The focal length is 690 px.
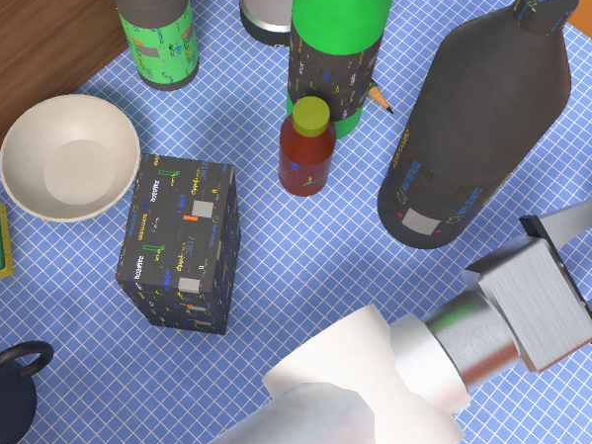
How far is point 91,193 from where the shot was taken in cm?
64.8

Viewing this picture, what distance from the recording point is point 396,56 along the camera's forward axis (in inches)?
28.21

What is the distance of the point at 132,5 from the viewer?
573 millimetres

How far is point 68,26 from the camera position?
0.613 metres

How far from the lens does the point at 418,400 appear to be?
484 mm

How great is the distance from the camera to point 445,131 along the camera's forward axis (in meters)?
0.453

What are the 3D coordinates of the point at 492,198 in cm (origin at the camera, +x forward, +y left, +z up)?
(66.8, -18.9, 2.3)

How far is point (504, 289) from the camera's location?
0.511 m

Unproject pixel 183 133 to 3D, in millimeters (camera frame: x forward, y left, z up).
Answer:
(677, 111, 88)

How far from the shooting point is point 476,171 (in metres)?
0.479

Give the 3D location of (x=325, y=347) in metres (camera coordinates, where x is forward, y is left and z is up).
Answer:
(0.486, -0.021, -0.089)

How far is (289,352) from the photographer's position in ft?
1.999

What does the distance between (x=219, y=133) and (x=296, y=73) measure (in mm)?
120
